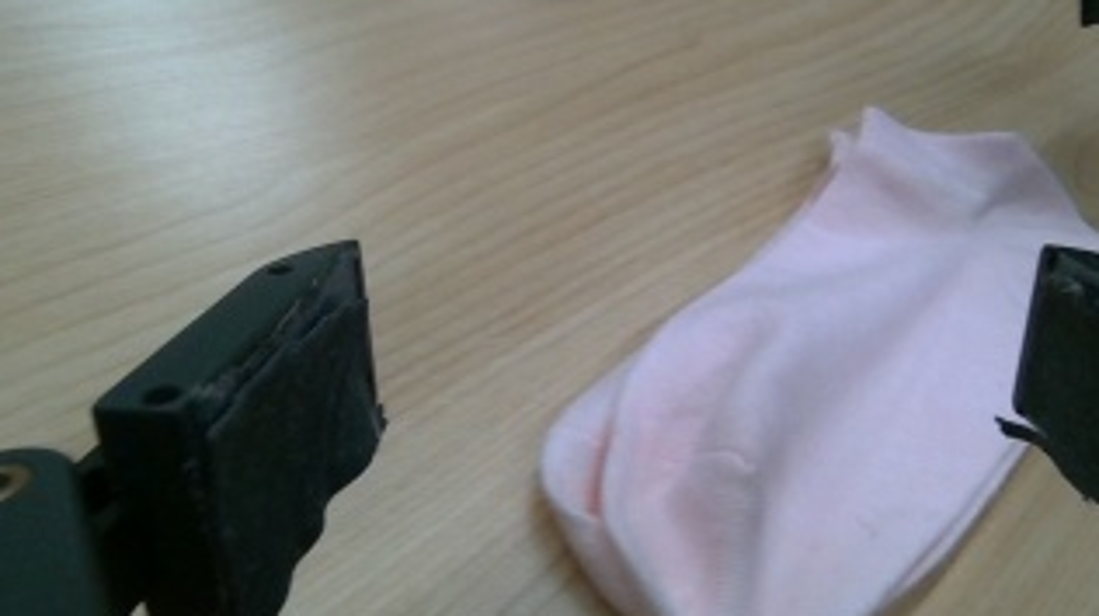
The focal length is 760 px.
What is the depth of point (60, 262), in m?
0.162
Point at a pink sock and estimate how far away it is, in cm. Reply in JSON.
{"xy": [773, 468], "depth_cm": 14.5}
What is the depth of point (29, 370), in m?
0.144
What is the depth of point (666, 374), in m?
0.155
